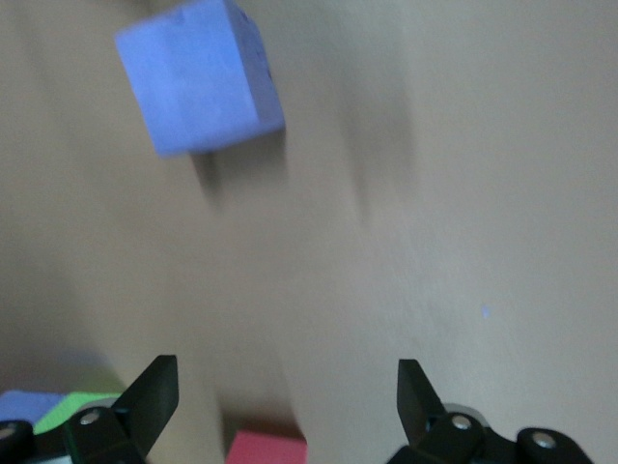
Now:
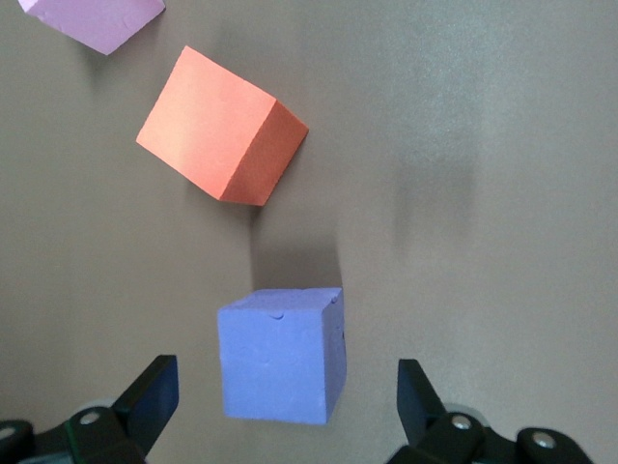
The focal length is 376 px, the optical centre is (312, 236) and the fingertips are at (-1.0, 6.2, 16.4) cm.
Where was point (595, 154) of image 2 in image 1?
out of view
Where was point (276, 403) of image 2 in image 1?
[204, 119]
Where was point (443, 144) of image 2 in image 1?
out of view
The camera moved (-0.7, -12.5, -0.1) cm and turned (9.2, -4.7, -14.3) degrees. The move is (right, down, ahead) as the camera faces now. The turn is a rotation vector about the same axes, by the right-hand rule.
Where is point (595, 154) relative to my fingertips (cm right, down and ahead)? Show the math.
In image 1: out of view, so can't triangulate
Depth by eye ≈ 20.3 cm
Right of the camera ≈ 15.5 cm
Down from the camera ≈ -4.5 cm
Offset = (right, down, depth) - fingertips = (15.5, -4.5, 20.3) - (-1.0, 6.2, 16.4) = (16.5, -10.7, 3.9) cm
Between the fingers? no
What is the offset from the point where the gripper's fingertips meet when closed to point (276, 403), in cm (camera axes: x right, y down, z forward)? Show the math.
In image 1: (204, 119)
Lens distortion: small
Corrected for the turn = (204, 119) rotated by (-9.2, 4.7, 14.3) degrees = (263, 166)
Disparity in y = 166 - 403 = -237 px
Pixels from centre = 166 - 236 = -70 px
Depth = (focal length * move down - pixels from centre * move ahead) / disparity = (376 * (-12.5) - (-70) * (-0.1)) / (-237) = (-4700 - 7) / (-237) = -4707 / (-237) = 19.9 cm
Right of the camera = (x - centre x) * depth / focal length = (276 - 312) * 19.9 / 376 = -1.9 cm
Down from the camera = (y - centre y) * depth / focal length = (403 - 236) * 19.9 / 376 = 8.8 cm
Offset = (right, down, depth) - fingertips = (-1.9, 8.8, 19.9) - (-1.0, 6.2, 16.4) = (-0.9, 2.6, 3.5) cm
Between the fingers? no
